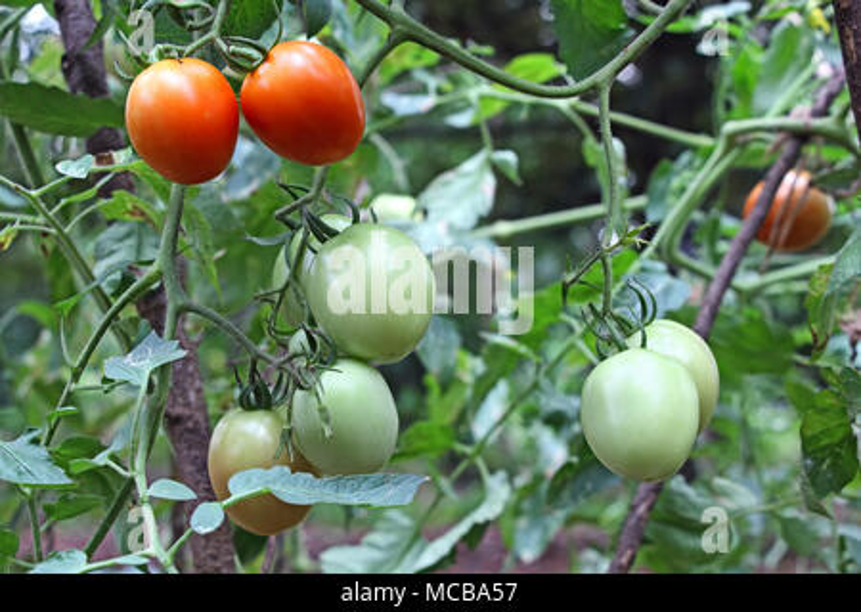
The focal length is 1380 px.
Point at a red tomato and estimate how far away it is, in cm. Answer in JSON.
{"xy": [305, 104], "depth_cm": 59.4}
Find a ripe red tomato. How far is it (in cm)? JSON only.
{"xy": [182, 119], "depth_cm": 58.2}
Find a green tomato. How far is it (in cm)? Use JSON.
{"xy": [372, 293], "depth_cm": 61.6}
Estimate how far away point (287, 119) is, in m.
0.597
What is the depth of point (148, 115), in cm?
58.7
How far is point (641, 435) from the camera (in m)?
0.599
